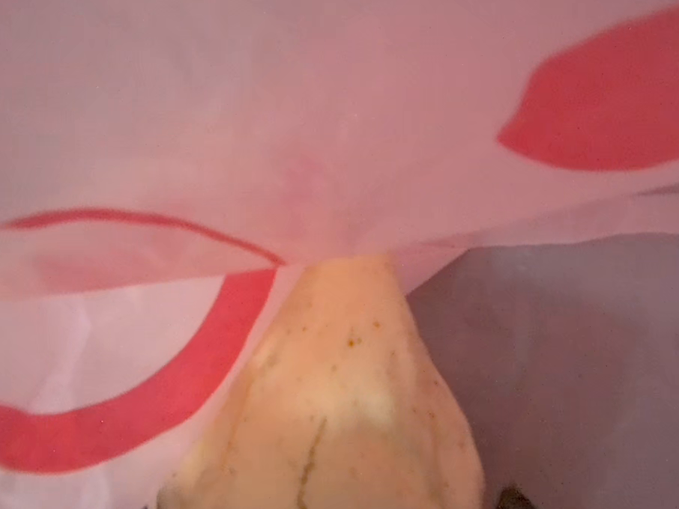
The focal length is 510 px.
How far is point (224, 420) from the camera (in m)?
0.087
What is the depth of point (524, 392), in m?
0.123
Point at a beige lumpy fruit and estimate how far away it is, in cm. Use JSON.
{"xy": [329, 407], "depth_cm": 8.2}
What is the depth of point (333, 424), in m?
0.081
